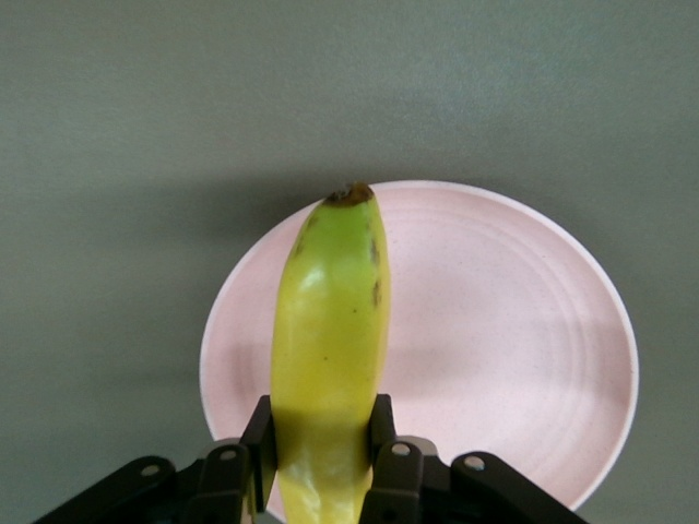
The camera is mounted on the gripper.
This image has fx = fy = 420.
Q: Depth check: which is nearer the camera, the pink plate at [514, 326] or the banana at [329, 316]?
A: the banana
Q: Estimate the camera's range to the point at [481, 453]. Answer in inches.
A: 4.4in
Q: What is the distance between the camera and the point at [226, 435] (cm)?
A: 21.2cm
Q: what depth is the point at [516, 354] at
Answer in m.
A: 0.204m
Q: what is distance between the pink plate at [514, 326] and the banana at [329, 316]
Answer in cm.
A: 11.7cm
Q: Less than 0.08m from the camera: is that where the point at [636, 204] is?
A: no
